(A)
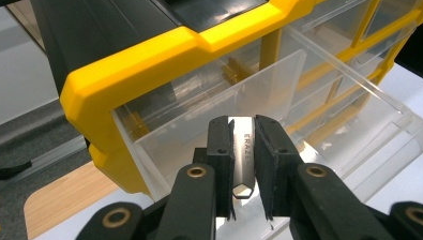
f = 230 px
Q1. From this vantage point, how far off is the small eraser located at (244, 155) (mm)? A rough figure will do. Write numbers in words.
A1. ninety-six millimetres

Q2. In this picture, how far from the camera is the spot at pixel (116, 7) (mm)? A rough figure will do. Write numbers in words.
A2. one hundred thirty-eight millimetres

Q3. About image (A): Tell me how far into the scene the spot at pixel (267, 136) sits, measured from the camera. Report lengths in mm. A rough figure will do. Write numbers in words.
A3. eighty-eight millimetres

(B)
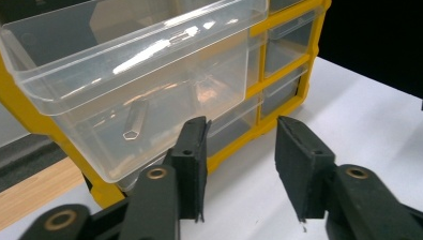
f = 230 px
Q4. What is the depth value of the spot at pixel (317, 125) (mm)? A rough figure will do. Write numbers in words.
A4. four hundred thirty-eight millimetres

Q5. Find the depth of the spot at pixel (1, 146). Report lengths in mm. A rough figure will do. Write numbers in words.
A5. one thousand two hundred eight millimetres

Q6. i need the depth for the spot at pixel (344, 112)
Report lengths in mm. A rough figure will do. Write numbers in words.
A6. four hundred fifty-eight millimetres

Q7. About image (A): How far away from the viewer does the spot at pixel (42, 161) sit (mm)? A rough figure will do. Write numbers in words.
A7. one thousand one hundred seventy-seven millimetres

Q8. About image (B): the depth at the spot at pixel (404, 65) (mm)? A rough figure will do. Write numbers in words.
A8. seven hundred eighty-three millimetres

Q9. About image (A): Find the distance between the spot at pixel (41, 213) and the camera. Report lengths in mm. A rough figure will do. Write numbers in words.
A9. four hundred ten millimetres

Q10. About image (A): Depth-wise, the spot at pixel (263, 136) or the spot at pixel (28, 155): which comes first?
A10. the spot at pixel (263, 136)

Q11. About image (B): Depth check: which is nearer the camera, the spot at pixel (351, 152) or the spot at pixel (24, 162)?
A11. the spot at pixel (351, 152)

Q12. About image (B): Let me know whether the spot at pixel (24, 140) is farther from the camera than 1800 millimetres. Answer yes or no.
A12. no

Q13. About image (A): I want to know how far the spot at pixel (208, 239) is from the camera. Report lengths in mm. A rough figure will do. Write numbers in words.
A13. forty-nine millimetres

